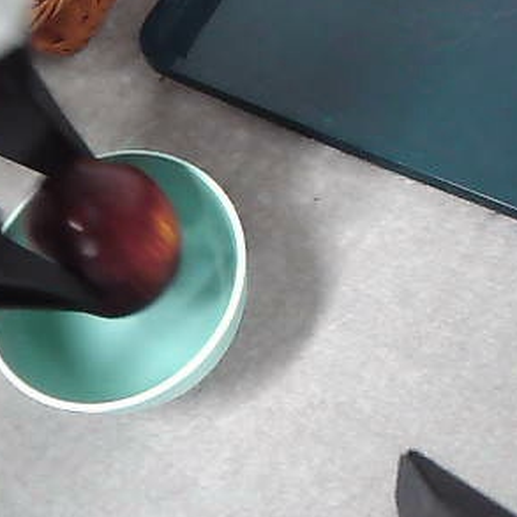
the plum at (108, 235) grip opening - 0.058 m
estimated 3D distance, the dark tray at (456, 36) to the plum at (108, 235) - 0.218 m
